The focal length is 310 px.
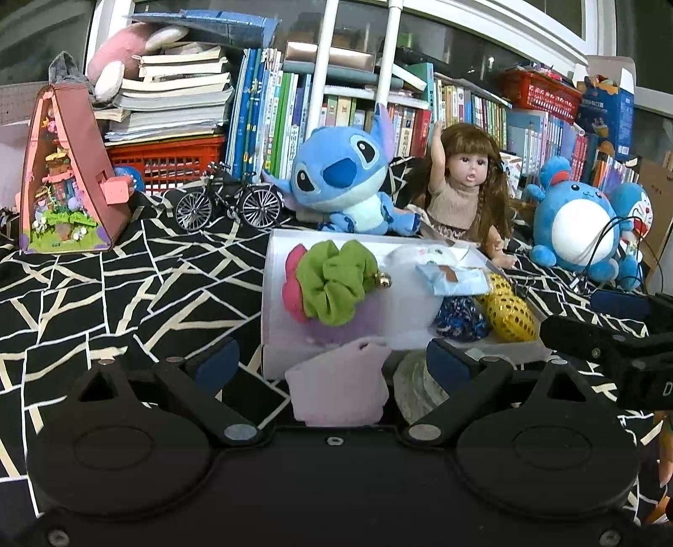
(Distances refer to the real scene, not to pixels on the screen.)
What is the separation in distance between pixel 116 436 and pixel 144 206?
492 mm

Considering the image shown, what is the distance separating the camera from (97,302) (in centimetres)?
25.6

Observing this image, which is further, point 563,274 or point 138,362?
point 563,274

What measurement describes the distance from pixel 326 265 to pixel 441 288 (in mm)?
105

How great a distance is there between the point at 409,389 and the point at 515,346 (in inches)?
4.53

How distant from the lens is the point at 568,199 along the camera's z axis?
0.477 m

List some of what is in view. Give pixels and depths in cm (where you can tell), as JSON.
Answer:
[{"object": "model bicycle", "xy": [229, 204], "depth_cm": 47.2}, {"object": "dark blue scrunchie", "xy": [459, 322], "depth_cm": 27.9}, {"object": "doll", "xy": [463, 189], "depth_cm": 48.4}, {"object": "light blue packet", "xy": [457, 280], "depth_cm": 27.8}, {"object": "Stitch plush", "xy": [349, 181], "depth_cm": 41.7}, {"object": "white plush", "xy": [417, 259]}]

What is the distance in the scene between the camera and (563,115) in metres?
0.568

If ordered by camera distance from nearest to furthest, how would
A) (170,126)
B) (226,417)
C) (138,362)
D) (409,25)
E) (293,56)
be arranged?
(226,417) < (138,362) < (170,126) < (293,56) < (409,25)

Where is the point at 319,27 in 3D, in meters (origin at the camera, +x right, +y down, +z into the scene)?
(-0.039, -0.592, 0.619)

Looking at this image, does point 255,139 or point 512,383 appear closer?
point 512,383

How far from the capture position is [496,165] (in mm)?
464

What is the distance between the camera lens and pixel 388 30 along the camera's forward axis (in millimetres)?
422

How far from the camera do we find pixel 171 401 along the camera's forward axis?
73mm

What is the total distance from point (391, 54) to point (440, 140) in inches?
6.89

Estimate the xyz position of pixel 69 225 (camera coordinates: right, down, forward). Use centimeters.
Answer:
(-37.6, -5.6, 32.4)

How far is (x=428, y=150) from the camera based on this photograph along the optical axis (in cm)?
52.6

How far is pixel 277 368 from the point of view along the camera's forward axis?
0.716 feet
